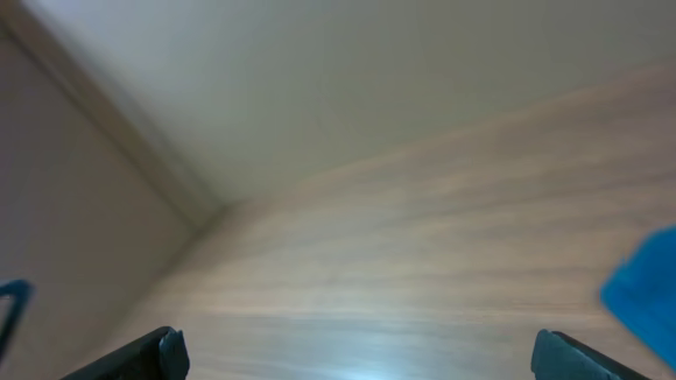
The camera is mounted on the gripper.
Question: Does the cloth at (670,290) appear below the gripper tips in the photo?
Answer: No.

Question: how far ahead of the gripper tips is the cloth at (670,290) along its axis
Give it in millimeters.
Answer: 125 mm.

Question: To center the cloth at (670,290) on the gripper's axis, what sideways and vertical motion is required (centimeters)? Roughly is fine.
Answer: Right: 20 cm; down: 8 cm.

